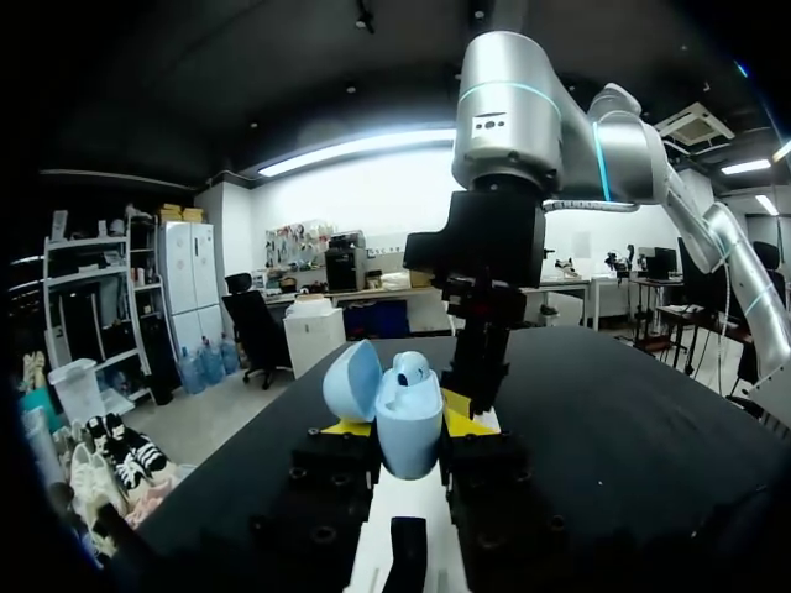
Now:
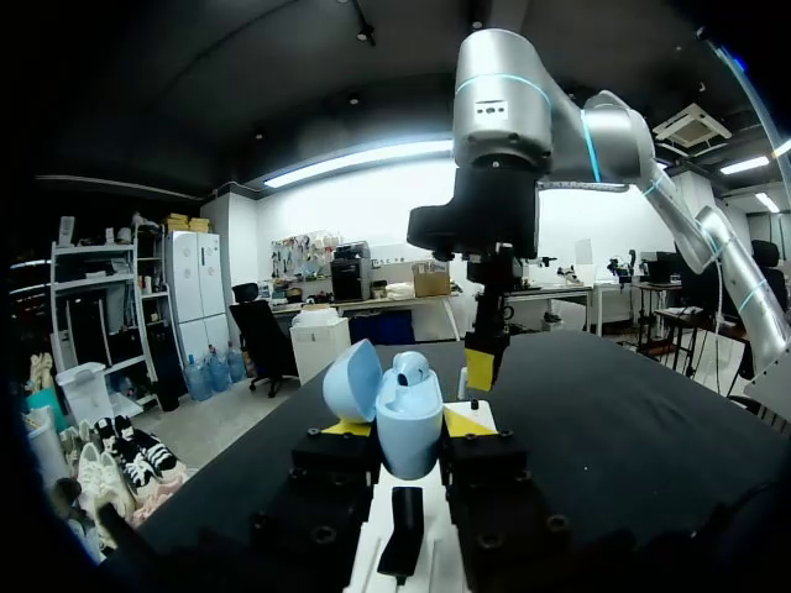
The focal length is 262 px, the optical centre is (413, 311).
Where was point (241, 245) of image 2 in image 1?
[235, 235]
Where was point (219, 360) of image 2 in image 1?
[212, 351]
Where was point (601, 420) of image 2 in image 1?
[613, 428]
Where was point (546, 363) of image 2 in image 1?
[551, 362]
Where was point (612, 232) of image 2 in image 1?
[611, 226]
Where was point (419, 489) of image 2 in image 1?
[420, 519]
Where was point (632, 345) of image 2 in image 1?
[629, 340]
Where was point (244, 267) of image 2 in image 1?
[237, 257]
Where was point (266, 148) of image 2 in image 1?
[260, 137]
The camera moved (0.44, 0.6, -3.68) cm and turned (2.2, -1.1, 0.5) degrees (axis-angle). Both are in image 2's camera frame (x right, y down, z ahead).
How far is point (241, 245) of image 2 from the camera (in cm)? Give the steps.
In image 1: (235, 235)
Lens distortion: too large to triangulate
Depth ≈ 302.8 cm
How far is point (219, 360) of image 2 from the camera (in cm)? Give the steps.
In image 1: (212, 351)
Lens distortion: too large to triangulate
Depth ≈ 221.5 cm
